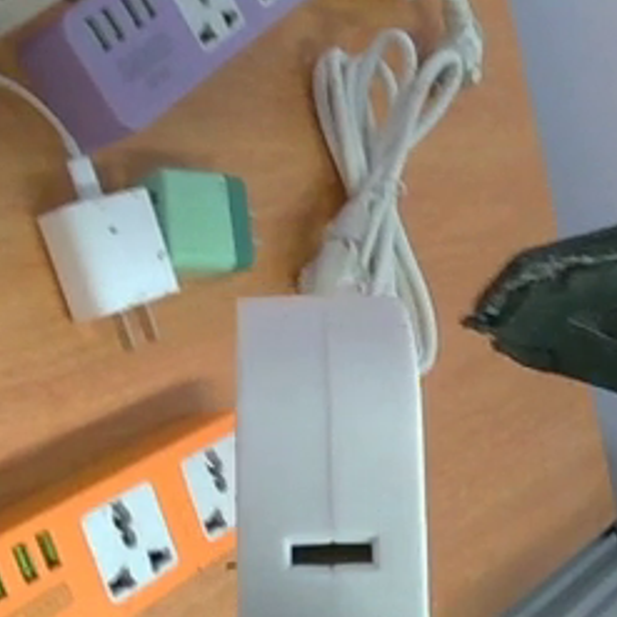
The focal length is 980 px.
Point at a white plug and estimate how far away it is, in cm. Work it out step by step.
Position in the image: (106, 241)
Endpoints: (57, 279), (164, 244)
Apparent size = √((164 − 57)² + (279 − 244)²) = 113 px
Real size ≈ 4.2 cm
Distance = focal length × real size / apparent size = 980 × 4.2 / 113 = 36.4 cm
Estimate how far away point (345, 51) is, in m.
0.52
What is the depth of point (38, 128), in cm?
37.1
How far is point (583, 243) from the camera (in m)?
0.14
